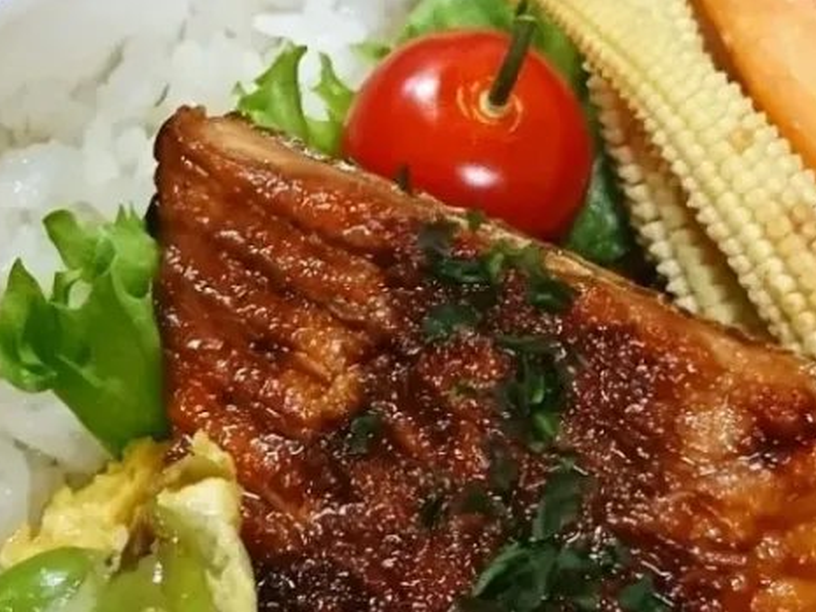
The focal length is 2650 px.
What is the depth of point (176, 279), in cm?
26.0
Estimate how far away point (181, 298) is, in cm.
25.9
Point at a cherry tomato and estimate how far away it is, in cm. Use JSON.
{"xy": [476, 132], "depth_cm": 27.1}
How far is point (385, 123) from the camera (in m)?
0.28
